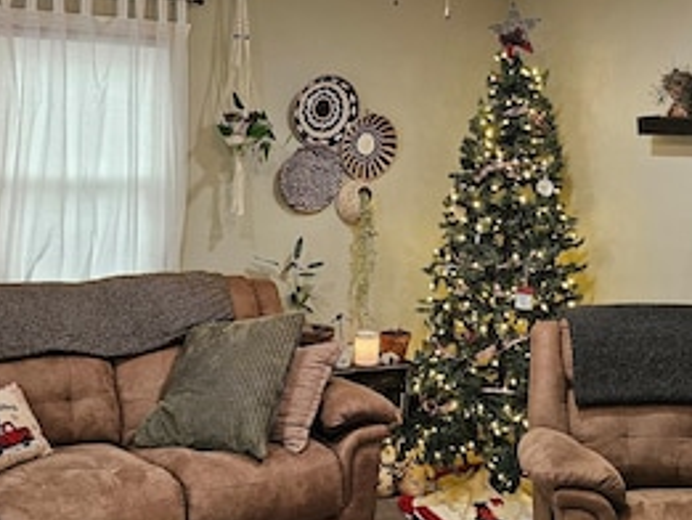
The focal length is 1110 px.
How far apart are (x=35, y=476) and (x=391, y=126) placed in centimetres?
266

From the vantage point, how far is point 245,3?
5344 mm

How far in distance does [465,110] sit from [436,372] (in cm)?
157

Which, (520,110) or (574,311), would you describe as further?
(520,110)

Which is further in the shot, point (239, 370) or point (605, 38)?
point (605, 38)

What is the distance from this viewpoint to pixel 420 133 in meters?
5.95

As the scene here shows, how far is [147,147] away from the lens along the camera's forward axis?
16.8 ft

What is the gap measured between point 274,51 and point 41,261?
1.50 metres

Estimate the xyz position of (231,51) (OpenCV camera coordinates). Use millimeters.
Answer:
(-543, -1003, 5341)

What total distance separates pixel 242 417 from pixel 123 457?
0.46 metres

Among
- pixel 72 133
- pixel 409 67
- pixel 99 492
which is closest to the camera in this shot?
pixel 99 492

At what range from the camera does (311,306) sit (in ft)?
18.7

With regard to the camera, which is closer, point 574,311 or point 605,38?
point 574,311

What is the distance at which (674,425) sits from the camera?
4.21m

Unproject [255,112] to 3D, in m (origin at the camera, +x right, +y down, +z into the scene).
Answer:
(-0.43, -0.72, 5.40)

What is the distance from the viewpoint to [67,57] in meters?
4.92

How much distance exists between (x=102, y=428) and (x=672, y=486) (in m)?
2.21

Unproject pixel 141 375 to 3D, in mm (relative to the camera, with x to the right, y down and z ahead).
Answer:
(-830, 466, 4720)

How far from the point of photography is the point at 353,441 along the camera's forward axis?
449cm

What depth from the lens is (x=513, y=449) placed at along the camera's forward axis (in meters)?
5.22

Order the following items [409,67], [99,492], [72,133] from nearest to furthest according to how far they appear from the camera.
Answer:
1. [99,492]
2. [72,133]
3. [409,67]

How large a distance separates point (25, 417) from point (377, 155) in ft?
7.66

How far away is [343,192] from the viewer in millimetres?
5726
